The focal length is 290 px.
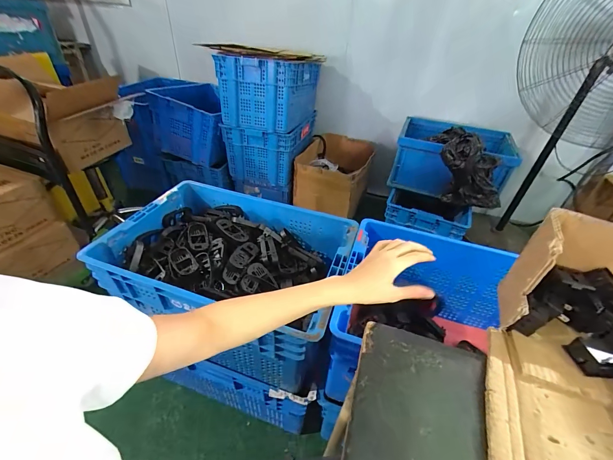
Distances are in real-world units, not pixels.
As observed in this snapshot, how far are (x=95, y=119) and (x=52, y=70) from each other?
0.450 m

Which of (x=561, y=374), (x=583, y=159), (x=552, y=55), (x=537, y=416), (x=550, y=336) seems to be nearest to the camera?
(x=537, y=416)

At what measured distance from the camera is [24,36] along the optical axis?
124.8 centimetres

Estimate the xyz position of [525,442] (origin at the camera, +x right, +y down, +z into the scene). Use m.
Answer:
(0.216, 0.210, 0.282)

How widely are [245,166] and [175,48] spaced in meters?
0.866

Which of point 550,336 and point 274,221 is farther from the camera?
point 274,221

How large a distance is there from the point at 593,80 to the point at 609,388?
4.580 ft

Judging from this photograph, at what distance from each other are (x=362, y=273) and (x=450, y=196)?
3.590ft

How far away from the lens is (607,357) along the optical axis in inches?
12.59

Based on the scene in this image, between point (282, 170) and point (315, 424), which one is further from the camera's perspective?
point (282, 170)

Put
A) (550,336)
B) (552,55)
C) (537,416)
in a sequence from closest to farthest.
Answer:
(537,416), (550,336), (552,55)

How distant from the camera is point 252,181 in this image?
1.615m

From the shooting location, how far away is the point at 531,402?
310 mm

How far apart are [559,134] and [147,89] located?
1.942 m

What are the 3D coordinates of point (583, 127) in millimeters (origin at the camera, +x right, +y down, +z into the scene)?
(1230, -455, 1267)

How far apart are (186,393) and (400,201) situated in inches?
50.64

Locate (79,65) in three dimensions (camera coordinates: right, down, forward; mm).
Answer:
(-1485, -1076, 1866)

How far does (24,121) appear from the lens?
3.313ft

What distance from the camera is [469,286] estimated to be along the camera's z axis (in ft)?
2.655

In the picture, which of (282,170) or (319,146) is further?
(319,146)

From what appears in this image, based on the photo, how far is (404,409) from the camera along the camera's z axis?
0.301 m

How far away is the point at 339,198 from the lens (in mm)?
1597

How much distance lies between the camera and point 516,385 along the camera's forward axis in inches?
12.79
